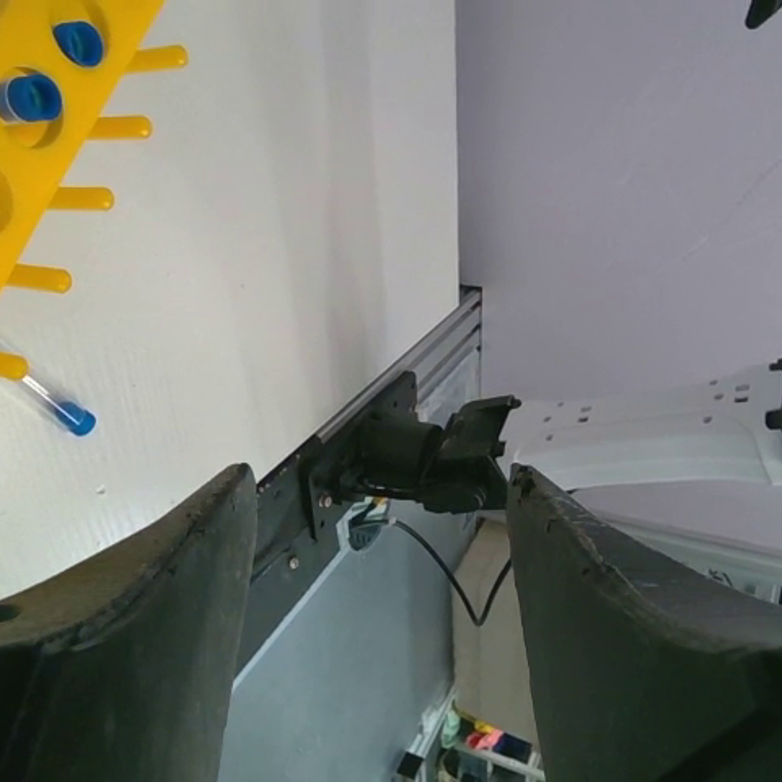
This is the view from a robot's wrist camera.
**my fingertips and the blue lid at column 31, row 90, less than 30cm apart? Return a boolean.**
True

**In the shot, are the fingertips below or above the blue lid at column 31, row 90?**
Below

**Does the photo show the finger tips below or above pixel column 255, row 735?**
Above

